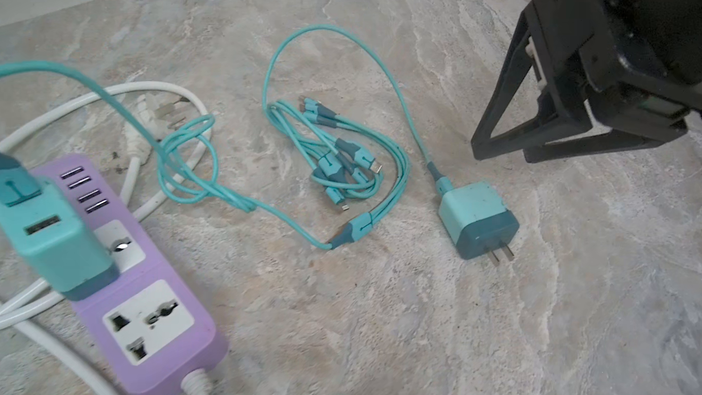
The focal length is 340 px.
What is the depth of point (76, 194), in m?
0.21
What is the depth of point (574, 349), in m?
0.23
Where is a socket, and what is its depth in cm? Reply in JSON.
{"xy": [147, 320], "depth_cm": 18.7}
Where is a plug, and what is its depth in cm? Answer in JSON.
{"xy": [480, 223], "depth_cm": 24.2}
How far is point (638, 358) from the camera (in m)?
0.23
